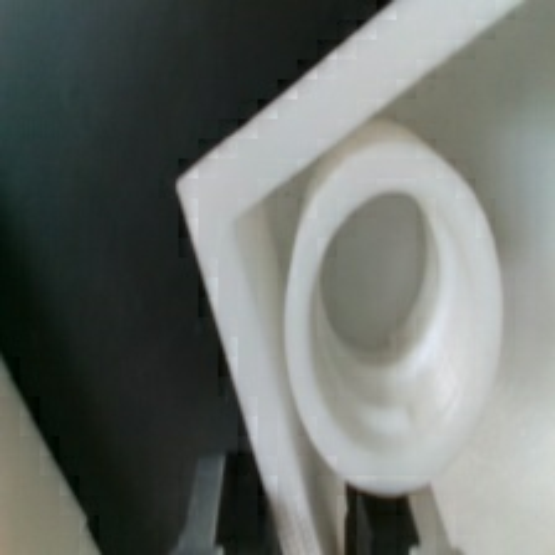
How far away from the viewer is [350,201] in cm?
8.0

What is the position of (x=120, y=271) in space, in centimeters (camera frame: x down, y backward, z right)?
(0.0, -9.9, -4.1)

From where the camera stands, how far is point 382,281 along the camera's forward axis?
0.091 metres

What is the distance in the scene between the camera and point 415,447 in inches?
3.65

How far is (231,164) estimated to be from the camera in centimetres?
8.2

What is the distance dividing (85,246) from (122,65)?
0.091 feet

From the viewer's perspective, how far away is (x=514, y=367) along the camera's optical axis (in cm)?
10.8

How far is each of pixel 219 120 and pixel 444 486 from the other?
0.286 feet

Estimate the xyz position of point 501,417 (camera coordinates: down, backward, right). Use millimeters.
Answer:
(23, -110, 62)

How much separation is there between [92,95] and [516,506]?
0.426 feet

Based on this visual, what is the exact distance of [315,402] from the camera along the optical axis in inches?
3.54

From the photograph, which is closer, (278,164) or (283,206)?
(278,164)

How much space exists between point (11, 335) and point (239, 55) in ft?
0.247

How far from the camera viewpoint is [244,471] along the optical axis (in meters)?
0.103

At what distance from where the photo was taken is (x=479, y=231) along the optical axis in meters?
0.081

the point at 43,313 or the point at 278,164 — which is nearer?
the point at 278,164

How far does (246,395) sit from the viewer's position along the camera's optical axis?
9.3 cm

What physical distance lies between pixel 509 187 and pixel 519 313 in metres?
0.020

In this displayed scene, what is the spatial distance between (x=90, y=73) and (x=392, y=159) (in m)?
0.069

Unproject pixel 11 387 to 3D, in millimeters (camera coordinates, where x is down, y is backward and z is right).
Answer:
(17, -105, -72)
